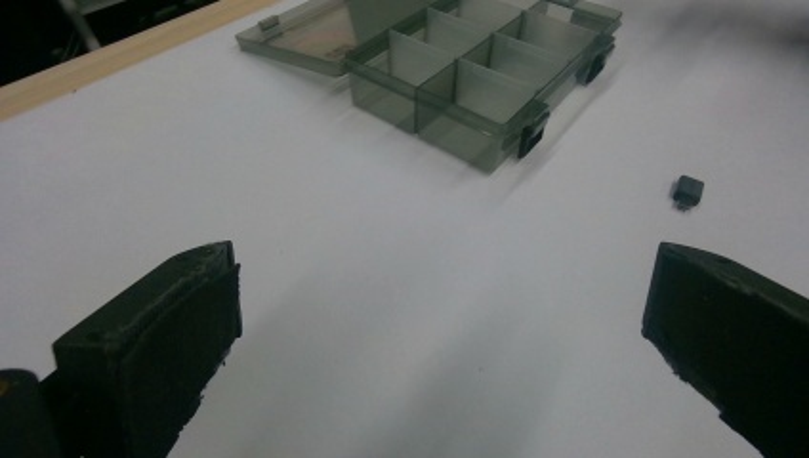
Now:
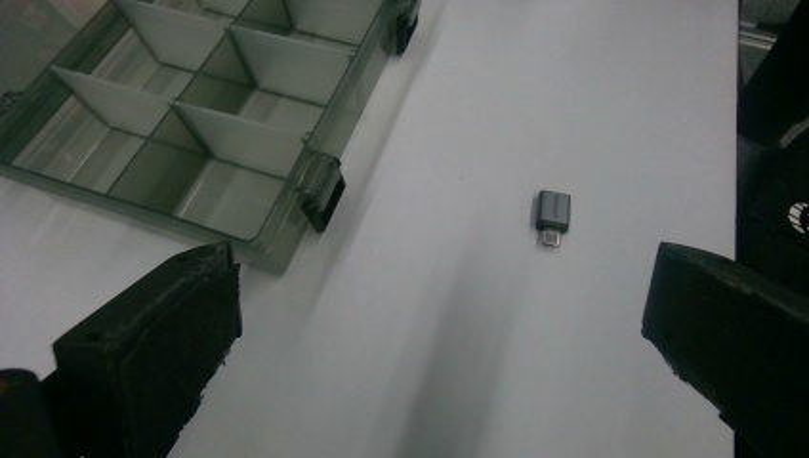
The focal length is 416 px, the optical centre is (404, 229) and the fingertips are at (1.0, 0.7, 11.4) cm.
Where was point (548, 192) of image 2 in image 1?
[687, 177]
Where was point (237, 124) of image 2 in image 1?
[493, 77]
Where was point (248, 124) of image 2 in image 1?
[503, 78]
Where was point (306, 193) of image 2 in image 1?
[527, 123]
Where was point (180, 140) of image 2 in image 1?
[441, 88]
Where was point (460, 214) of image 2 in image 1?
[617, 177]
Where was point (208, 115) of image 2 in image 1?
[477, 69]
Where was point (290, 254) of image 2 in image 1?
[497, 165]
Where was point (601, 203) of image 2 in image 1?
[728, 195]
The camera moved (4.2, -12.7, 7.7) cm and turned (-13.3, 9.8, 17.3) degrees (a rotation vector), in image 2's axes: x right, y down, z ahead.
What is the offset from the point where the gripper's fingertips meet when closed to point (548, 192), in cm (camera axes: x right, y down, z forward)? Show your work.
Same point in image 1: (687, 177)
Lens distortion: small
Corrected for the turn = (687, 177) rotated by (13.3, -9.8, -17.3) degrees = (570, 13)
Disparity in y = 13 - 192 = -179 px
Pixels from centre = 13 - 229 = -216 px
Depth = (focal length × move down - pixels from centre × move ahead) / disparity = (416 × (-12.7) - (-216) × 7.7) / (-179) = (-5283.2 - (-1663.2)) / (-179) = -3620 / (-179) = 20.2 cm
Right of the camera = (x - centre x) × depth / focal length = (548 - 404) × 20.2 / 416 = 7.0 cm
Down from the camera = (y - centre y) × depth / focal length = (192 - 229) × 20.2 / 416 = -1.8 cm
Offset = (right, down, depth) - fingertips = (7.0, -1.8, 20.2) - (1.0, 0.7, 11.4) = (6.0, -2.5, 8.8) cm
Between the fingers? no
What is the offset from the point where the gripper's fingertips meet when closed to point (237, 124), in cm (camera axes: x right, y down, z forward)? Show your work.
Same point in image 1: (493, 77)
Lens distortion: small
Corrected for the turn = (493, 77) rotated by (13.3, -9.8, -17.3) degrees = (358, -53)
Disparity in y = -53 - 124 = -177 px
Pixels from centre = -53 - 229 = -282 px
Depth = (focal length × move down - pixels from centre × move ahead) / disparity = (416 × (-12.7) - (-282) × 7.7) / (-177) = (-5283.2 - (-2171.4)) / (-177) = -3111.8 / (-177) = 17.6 cm
Right of the camera = (x - centre x) × depth / focal length = (237 - 404) × 17.6 / 416 = -7.1 cm
Down from the camera = (y - centre y) × depth / focal length = (124 - 229) × 17.6 / 416 = -4.4 cm
Offset = (right, down, depth) - fingertips = (-7.1, -4.4, 17.6) - (1.0, 0.7, 11.4) = (-8.1, -5.1, 6.2) cm
Between the fingers? no
